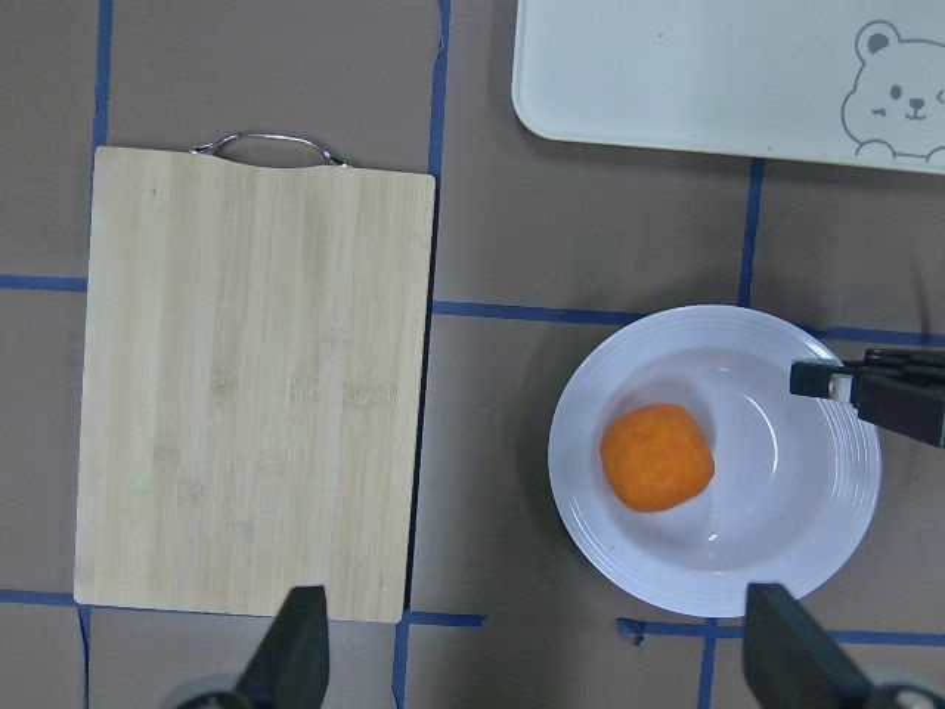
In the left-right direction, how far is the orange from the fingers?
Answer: 110 mm to the right
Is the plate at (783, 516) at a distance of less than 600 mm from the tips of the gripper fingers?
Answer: Yes
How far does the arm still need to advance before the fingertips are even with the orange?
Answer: Around 307 mm
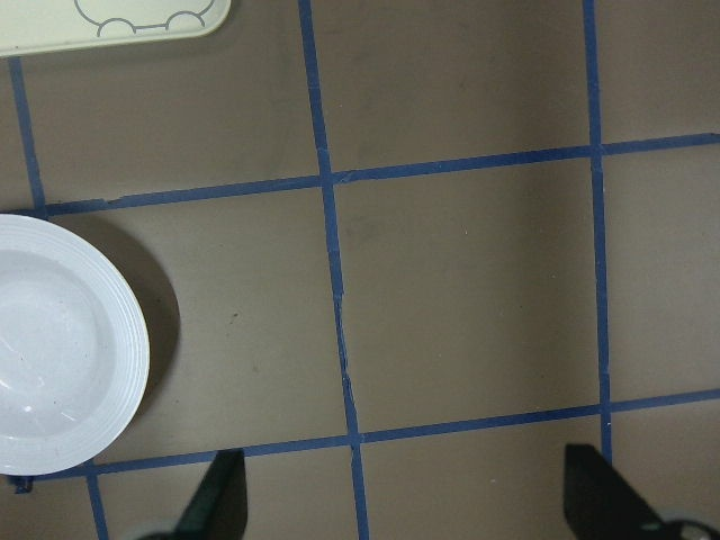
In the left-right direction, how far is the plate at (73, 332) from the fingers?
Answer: 266 mm to the left
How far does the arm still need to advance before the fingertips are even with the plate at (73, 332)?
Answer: Around 296 mm
